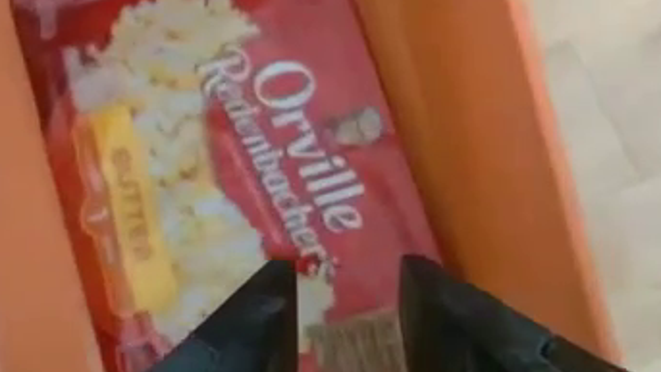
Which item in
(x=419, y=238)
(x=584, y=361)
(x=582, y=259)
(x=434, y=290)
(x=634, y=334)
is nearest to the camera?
(x=584, y=361)

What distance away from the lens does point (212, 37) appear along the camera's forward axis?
0.163m

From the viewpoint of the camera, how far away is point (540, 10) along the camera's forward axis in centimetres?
18.9

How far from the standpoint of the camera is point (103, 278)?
0.540 ft

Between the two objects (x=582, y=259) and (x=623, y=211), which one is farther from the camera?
(x=623, y=211)

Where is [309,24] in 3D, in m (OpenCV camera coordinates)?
(-0.006, -0.042, 0.160)

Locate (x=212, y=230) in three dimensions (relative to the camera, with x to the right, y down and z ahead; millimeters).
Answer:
(-30, 11, 157)

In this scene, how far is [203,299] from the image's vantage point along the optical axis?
0.516 ft

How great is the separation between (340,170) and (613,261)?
0.284ft

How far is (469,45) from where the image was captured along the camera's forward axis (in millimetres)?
136

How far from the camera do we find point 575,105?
0.186m

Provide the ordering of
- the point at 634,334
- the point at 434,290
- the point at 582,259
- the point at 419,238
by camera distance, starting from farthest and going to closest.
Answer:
1. the point at 634,334
2. the point at 419,238
3. the point at 582,259
4. the point at 434,290

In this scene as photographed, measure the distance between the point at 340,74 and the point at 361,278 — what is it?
5.1 cm

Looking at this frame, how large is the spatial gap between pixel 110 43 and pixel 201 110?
0.115 ft

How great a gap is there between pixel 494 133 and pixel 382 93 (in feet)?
0.113

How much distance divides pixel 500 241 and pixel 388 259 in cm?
2.6

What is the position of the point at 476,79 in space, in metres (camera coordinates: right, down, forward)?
(0.031, -0.023, 0.137)

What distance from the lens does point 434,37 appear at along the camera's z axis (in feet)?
0.492

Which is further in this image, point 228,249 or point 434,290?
point 228,249

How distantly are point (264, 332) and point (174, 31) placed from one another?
11.3 cm

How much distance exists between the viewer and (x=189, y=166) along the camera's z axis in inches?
6.28

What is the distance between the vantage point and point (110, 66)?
0.168 meters

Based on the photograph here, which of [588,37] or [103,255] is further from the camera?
[588,37]
